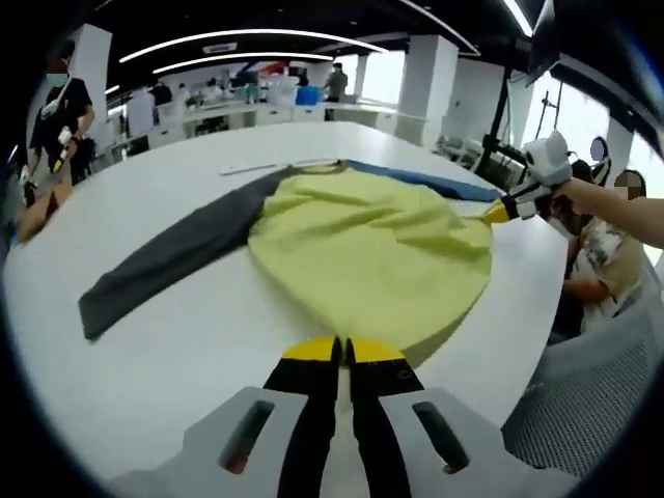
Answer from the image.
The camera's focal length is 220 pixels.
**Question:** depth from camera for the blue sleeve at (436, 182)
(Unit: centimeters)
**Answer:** about 45.0 cm

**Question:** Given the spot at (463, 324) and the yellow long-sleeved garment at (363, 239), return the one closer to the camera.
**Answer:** the spot at (463, 324)

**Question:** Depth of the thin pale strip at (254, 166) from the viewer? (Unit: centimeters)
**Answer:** about 44.6 cm

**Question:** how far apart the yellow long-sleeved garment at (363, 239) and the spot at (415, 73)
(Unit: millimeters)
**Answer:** about 4421 mm

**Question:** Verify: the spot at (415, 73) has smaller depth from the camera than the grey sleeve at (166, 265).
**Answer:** no

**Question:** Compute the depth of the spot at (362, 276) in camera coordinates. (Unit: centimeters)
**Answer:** about 20.8 cm

